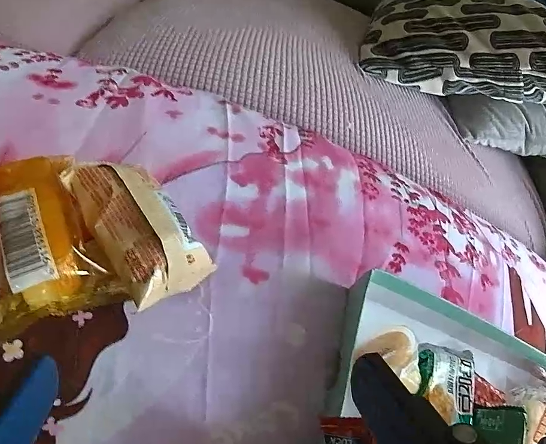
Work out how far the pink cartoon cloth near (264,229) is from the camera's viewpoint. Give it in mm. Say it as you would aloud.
Two hundred fifty-one millimetres.
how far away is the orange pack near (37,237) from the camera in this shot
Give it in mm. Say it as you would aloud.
One hundred forty-three millimetres.
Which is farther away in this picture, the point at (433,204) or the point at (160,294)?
The point at (433,204).
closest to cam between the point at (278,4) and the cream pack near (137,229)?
The cream pack near (137,229).
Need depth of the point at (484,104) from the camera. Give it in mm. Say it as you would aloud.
Four hundred forty-five millimetres.
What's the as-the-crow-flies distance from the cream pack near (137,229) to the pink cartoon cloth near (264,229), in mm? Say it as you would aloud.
Ninety-eight millimetres.
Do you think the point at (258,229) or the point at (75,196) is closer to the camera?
The point at (75,196).
